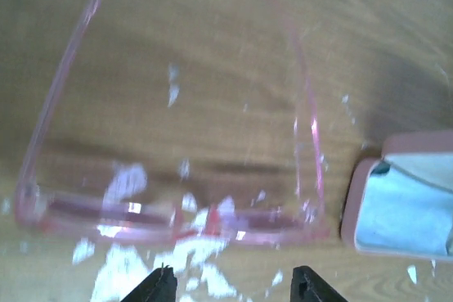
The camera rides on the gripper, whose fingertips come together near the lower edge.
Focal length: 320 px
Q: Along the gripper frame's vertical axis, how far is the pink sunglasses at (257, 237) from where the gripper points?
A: For the arm to point straight at the pink sunglasses at (257, 237), its up/down shift in gripper coordinates is 5.1 cm down.
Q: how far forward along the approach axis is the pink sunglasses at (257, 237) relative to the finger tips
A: The pink sunglasses at (257, 237) is 9.3 cm ahead.
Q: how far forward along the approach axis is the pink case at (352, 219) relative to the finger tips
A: The pink case at (352, 219) is 12.0 cm ahead.
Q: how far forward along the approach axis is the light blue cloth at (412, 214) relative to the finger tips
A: The light blue cloth at (412, 214) is 16.0 cm ahead.
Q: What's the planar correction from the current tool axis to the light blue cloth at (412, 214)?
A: The in-plane displacement from the gripper axis to the light blue cloth at (412, 214) amounts to 15.5 cm right and 7.8 cm down.
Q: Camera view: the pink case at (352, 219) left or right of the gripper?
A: For the pink case at (352, 219), it's right.
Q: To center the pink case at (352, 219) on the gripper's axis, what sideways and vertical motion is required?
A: Aligning the claw with the pink case at (352, 219) in the gripper's own frame takes 8.6 cm right and 5.6 cm down.
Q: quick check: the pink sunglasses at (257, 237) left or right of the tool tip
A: The answer is right.
